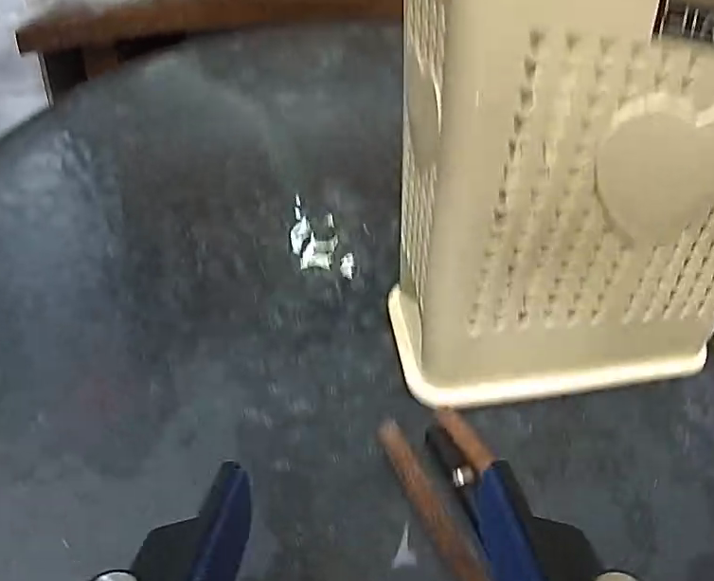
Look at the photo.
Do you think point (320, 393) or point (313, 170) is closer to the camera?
Point (320, 393)
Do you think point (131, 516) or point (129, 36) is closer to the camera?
Point (131, 516)
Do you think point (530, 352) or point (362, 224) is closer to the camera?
Point (530, 352)
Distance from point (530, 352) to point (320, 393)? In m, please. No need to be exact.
0.08 metres
